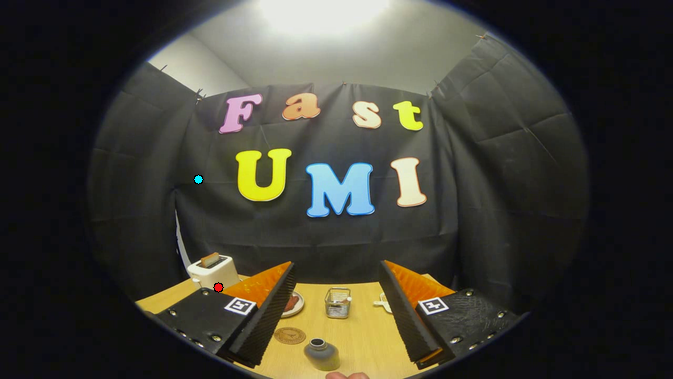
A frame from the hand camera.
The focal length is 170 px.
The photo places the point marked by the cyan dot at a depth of 75.1 cm.
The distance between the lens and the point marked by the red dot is 41.9 cm.
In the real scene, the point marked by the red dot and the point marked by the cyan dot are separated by 70.9 cm, point to point.
